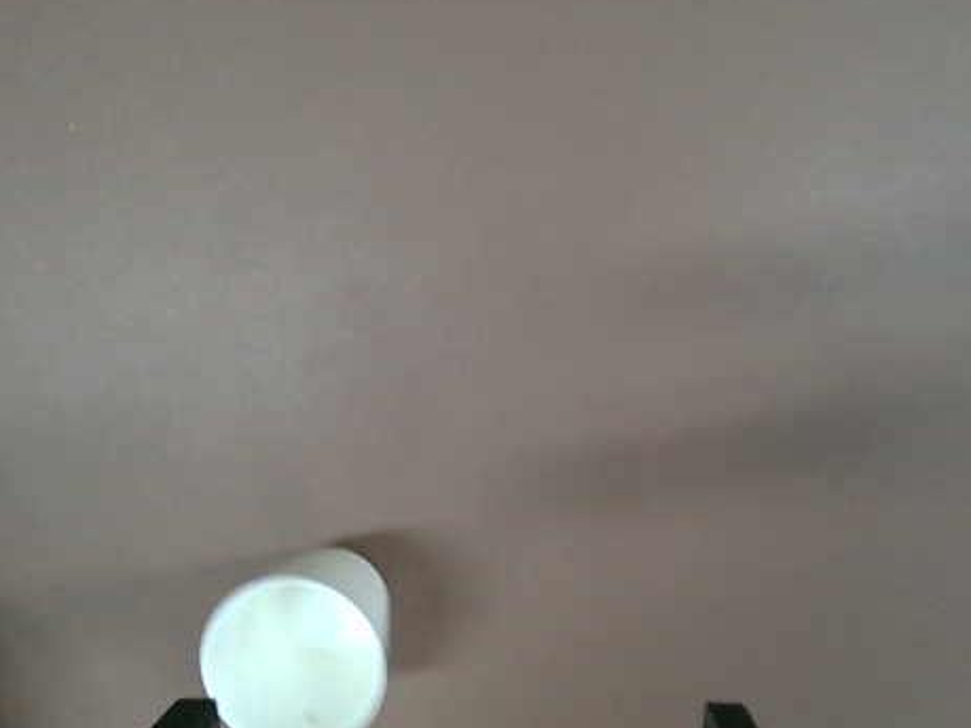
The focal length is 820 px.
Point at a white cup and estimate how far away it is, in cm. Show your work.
Location: (297, 663)
Edges: (199, 652), (386, 652)
Apparent size = 386 - 199 = 187 px
True size ~ 7.7 cm
Distance = focal length * true size / apparent size = 820 * 7.7 / 187 = 33.8 cm
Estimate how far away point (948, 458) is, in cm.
41.5
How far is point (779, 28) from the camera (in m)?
0.383
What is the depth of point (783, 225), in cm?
39.7
